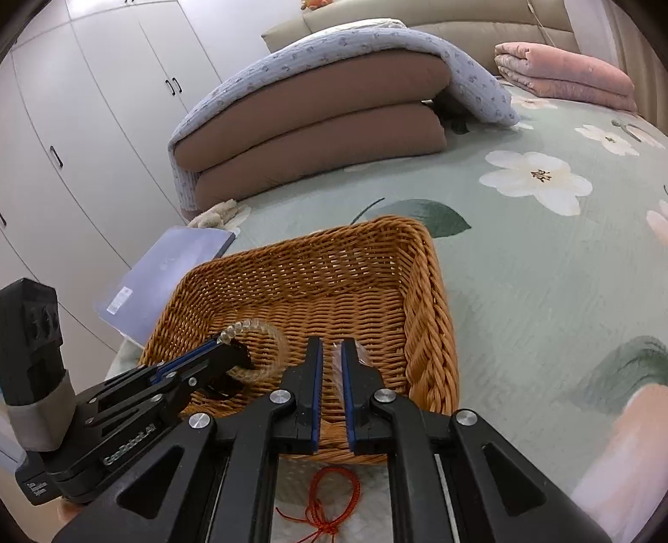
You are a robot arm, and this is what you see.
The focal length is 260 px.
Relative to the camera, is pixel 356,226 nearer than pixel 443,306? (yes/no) no
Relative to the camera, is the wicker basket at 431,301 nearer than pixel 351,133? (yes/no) yes
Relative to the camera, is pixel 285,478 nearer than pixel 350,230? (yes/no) yes
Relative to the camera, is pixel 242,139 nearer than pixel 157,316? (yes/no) no
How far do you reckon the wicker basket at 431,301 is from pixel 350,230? Best guess: 107 mm.
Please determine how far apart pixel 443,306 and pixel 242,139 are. Around 514 mm.
